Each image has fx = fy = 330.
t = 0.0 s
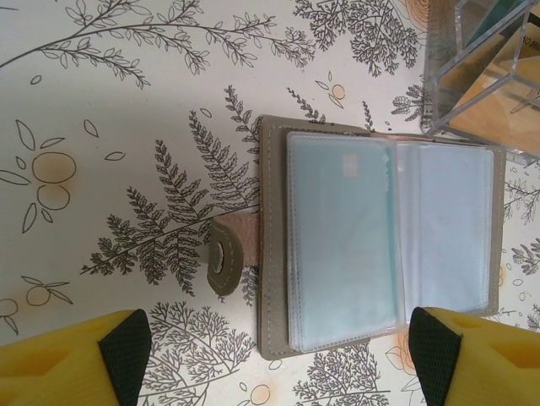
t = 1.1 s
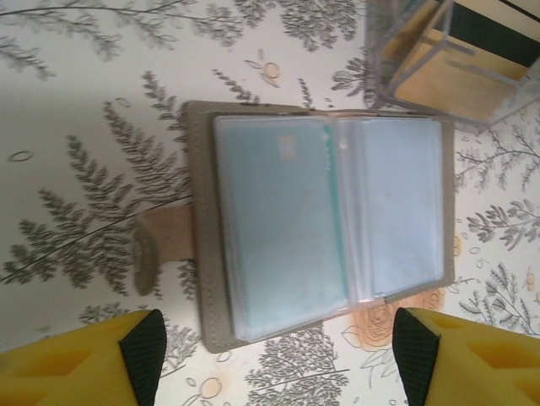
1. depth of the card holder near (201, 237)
The card holder near (201, 237) sits about 13.6 cm away.
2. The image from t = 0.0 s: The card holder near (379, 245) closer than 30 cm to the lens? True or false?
True.
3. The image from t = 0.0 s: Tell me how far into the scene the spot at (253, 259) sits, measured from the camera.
The spot at (253, 259) sits about 14.2 cm away.
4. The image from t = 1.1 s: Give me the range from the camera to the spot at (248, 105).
14.9 cm or so.
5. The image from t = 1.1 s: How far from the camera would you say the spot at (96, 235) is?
About 12.0 cm.
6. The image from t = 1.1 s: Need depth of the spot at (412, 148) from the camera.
Depth: 18.3 cm.
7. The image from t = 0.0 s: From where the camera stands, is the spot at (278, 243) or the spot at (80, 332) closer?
The spot at (80, 332) is the nearer one.
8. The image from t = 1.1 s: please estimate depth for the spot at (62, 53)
Around 11.6 cm.
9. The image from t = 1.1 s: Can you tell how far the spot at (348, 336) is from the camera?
It's 17.3 cm away.
